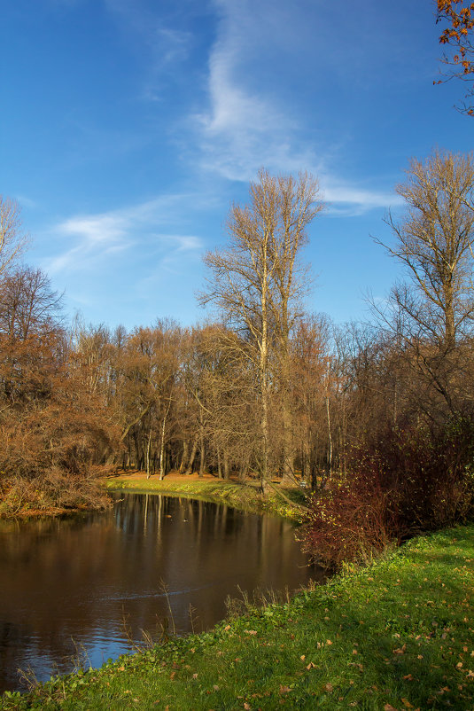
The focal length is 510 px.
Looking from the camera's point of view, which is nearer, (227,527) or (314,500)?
(314,500)

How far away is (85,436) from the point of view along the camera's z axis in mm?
23719

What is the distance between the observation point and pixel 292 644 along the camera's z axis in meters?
5.86

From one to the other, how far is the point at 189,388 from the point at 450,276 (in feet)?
80.1

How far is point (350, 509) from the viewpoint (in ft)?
43.1

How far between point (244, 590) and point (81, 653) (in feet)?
14.9

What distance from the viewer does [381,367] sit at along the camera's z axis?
73.2 feet

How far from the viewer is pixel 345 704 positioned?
4.26m

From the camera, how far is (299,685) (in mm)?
4711

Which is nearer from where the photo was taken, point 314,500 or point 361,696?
point 361,696

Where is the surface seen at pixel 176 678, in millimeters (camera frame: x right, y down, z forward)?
(-666, 3568, 5590)

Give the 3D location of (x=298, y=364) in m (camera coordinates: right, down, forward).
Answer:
(3.67, 0.56, 30.41)

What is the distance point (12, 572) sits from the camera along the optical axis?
43.4 feet

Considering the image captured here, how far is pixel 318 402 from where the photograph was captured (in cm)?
2817

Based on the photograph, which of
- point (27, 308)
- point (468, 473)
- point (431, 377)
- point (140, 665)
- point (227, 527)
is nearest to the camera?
point (140, 665)

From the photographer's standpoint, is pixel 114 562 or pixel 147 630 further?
pixel 114 562

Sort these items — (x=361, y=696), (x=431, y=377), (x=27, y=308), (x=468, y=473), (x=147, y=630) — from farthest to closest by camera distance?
(x=27, y=308) > (x=431, y=377) > (x=468, y=473) > (x=147, y=630) > (x=361, y=696)

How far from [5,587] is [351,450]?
9.91 m

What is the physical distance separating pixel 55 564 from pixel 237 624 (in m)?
8.84

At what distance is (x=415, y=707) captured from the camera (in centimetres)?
406

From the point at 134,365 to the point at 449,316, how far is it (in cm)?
2864

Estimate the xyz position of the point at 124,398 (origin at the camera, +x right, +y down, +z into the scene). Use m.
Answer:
(-9.60, 3.67, 43.16)

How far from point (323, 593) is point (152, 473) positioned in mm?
38136
